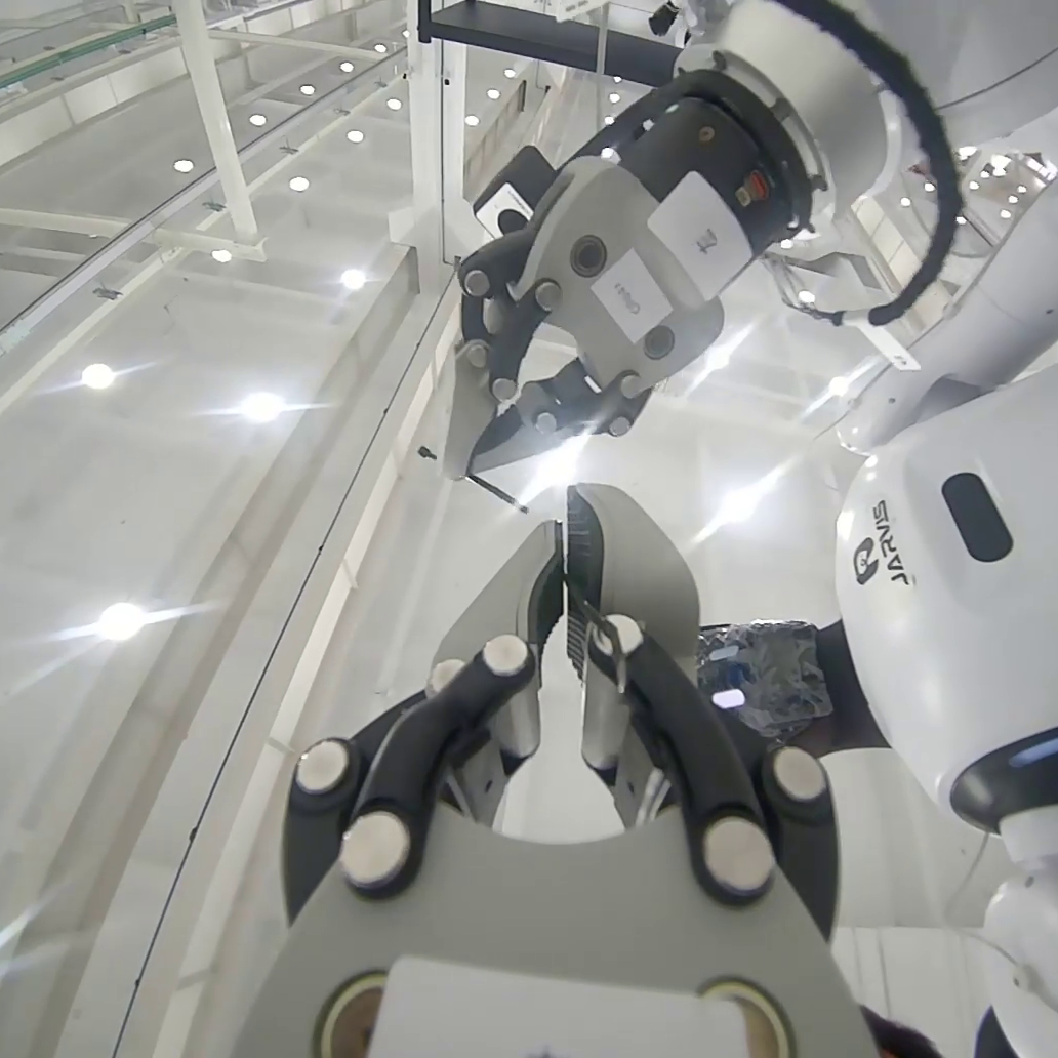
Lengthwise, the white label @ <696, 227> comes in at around 1.3 inches.
